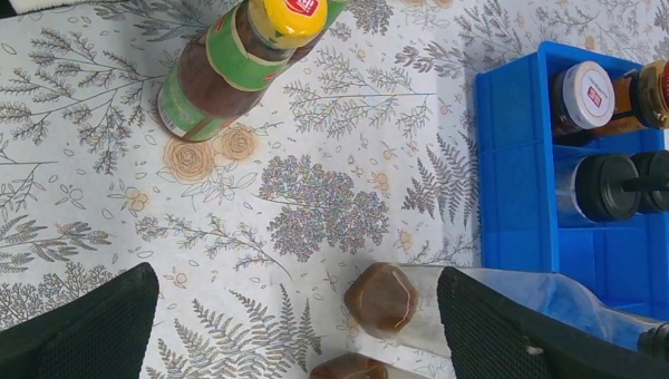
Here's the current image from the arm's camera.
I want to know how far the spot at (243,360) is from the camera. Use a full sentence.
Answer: The scene depth at the spot at (243,360) is 36.5 cm.
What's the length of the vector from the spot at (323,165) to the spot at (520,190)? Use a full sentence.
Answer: The distance from the spot at (323,165) to the spot at (520,190) is 19.1 cm.
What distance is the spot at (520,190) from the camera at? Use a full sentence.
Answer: From the viewpoint of this photo, the spot at (520,190) is 46.4 cm away.
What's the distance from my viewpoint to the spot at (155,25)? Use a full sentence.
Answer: The spot at (155,25) lies at roughly 35.9 cm from the camera.
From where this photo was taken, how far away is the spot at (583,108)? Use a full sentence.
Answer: The spot at (583,108) is at a depth of 44.4 cm.
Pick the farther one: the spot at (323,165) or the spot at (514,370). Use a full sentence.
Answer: Out of the spot at (323,165) and the spot at (514,370), the one further from the camera is the spot at (323,165).
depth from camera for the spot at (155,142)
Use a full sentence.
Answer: Judging by eye, the spot at (155,142) is 35.0 cm from the camera.
